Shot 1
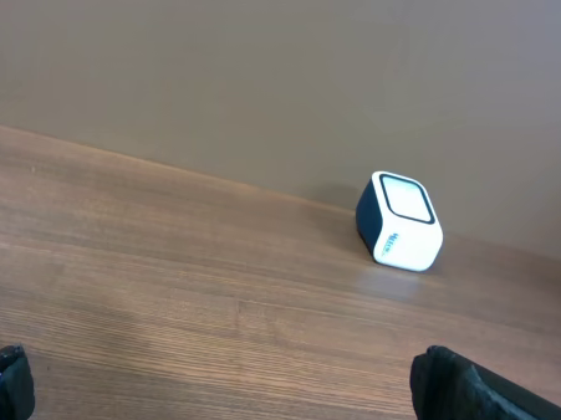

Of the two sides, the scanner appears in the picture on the right.
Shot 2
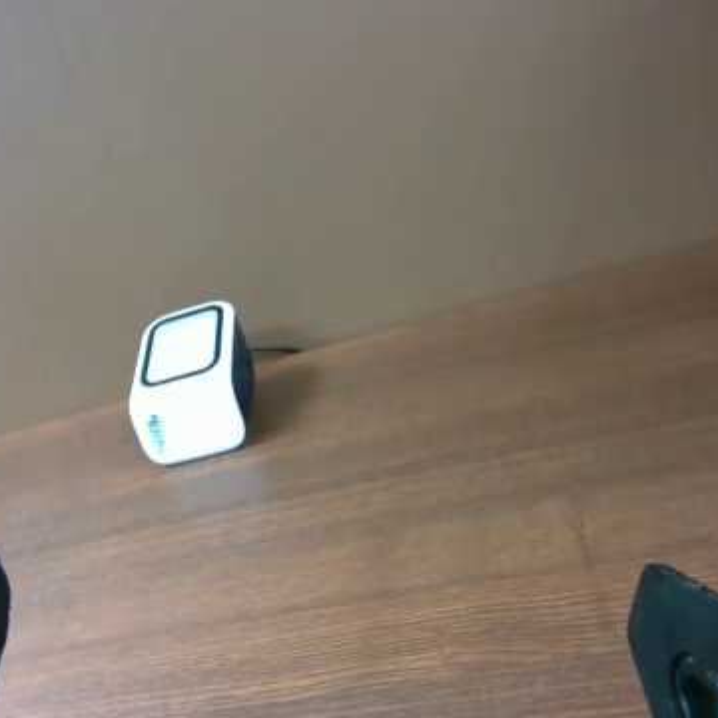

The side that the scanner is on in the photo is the left.
